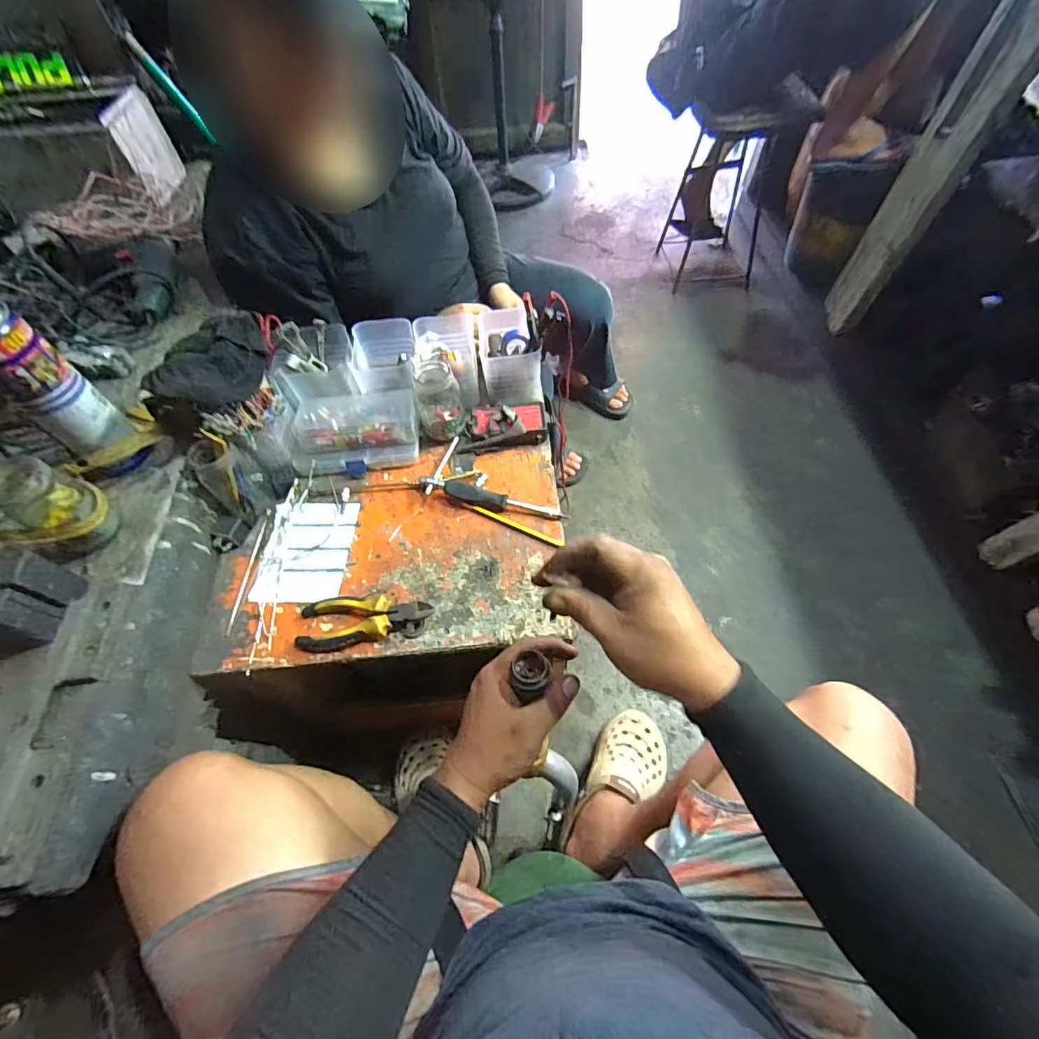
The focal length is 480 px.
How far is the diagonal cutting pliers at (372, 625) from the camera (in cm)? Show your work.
Edge pixels: (295, 638), (433, 612)
Actual span across the view: about 16.0 cm
Span in pixels = sqrt((433 - 295)^2 + (638 - 612)^2) = 140 px
Distance = focal length * actual span / span in pixels = 480 * 16.0 / 140 = 54.9 cm
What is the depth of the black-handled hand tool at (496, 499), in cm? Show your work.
Edge pixels: (442, 486), (561, 520)
Actual span across the view: about 16.2 cm
Span in pixels = sqrt((561 - 442)^2 + (520 - 486)^2) = 124 px
Distance = focal length * actual span / span in pixels = 480 * 16.2 / 124 = 62.7 cm
